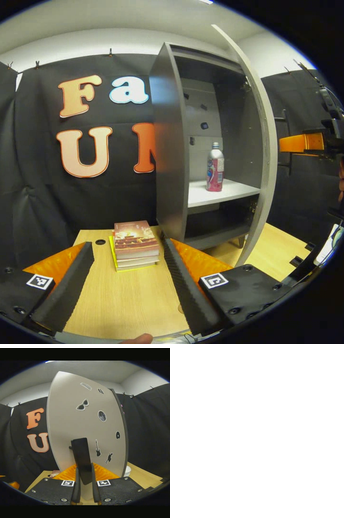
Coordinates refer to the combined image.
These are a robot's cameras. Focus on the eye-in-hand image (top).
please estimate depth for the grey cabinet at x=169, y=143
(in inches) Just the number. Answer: 21.4
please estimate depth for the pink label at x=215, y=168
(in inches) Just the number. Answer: 22.5
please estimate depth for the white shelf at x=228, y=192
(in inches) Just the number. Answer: 22.4
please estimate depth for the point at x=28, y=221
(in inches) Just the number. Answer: 21.4
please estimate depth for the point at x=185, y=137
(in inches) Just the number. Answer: 16.7
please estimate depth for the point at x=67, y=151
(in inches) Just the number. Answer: 28.6
